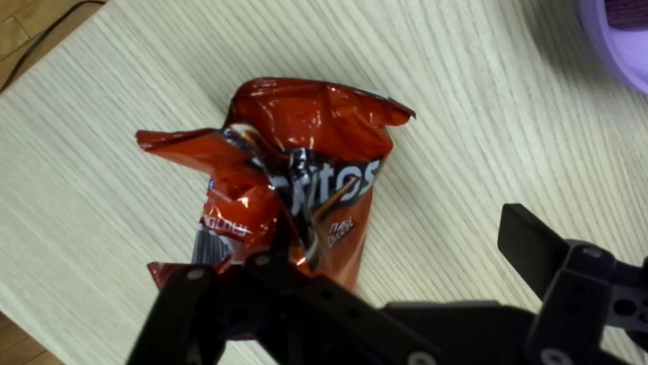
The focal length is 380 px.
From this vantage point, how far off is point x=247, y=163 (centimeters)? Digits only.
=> 14.2
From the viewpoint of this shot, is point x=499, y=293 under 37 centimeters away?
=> Yep
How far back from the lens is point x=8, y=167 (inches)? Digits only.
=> 7.7
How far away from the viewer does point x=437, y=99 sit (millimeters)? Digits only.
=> 195
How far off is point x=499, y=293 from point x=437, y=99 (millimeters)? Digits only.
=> 128
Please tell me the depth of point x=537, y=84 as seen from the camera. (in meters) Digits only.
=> 0.195
